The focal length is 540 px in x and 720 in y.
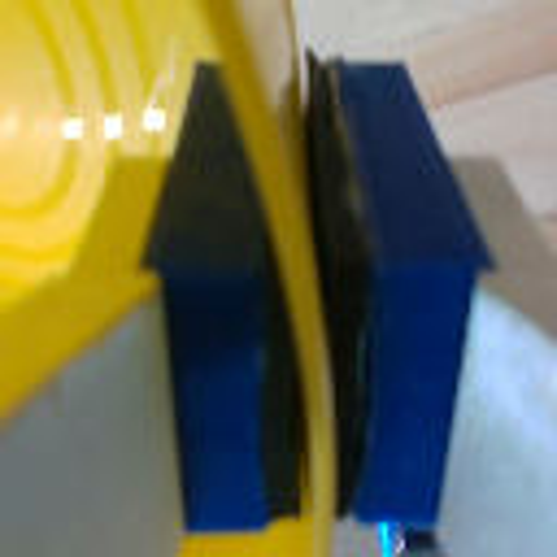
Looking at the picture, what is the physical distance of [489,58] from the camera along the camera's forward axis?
0.980ft

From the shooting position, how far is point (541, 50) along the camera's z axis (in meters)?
0.295

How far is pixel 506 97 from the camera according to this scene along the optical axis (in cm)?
31.0

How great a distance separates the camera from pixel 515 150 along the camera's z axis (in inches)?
12.87

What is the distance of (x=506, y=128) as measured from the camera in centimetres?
32.0

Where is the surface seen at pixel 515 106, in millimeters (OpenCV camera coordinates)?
(136, -74, 313)

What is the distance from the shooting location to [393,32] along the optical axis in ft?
0.960

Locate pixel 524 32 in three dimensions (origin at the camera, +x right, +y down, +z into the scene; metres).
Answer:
(0.131, -0.098, 0.291)

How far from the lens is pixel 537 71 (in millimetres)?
302

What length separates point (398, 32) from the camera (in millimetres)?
293

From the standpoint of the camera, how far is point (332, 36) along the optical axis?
29.5 centimetres

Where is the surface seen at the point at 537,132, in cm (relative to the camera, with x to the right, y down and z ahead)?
(15.3, -6.4, 32.1)
